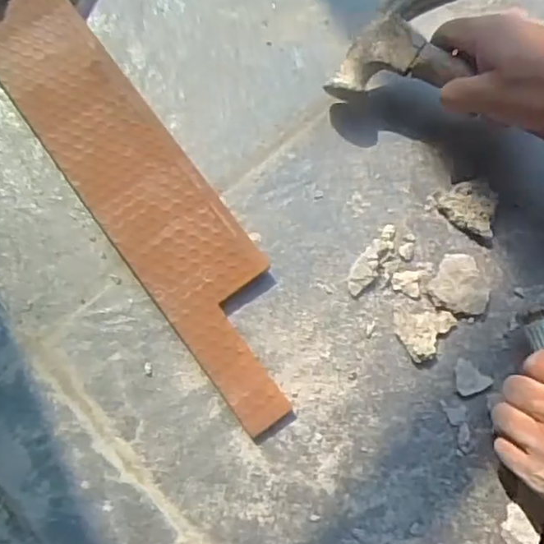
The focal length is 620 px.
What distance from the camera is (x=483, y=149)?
1.693 feet

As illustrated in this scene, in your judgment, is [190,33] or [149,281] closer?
[149,281]

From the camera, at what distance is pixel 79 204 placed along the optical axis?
18.74 inches

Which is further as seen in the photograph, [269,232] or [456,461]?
[269,232]

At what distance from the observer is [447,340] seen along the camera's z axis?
454 mm

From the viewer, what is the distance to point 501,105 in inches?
16.70

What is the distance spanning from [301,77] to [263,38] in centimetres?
5.0

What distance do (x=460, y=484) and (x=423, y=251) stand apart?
170mm

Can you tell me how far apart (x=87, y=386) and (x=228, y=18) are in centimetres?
33.1

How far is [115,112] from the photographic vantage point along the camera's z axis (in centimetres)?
48.7

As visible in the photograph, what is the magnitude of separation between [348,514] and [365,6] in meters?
0.416

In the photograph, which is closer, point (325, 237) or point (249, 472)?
point (249, 472)

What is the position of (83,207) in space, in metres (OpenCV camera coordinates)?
(-0.146, -0.050, 0.475)

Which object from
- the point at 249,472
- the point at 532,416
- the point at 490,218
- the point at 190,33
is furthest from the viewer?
the point at 190,33

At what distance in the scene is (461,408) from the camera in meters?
0.440

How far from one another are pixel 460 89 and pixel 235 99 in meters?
0.180

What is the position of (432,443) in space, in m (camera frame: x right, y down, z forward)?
(0.112, 0.120, 0.432)

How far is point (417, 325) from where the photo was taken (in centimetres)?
45.1

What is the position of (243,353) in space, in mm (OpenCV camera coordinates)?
(-20, 58, 437)

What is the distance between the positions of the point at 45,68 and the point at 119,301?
20.3cm

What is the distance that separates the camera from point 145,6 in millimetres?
546

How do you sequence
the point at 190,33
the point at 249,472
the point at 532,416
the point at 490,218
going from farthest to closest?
the point at 190,33 > the point at 490,218 > the point at 249,472 > the point at 532,416

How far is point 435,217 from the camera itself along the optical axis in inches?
19.06
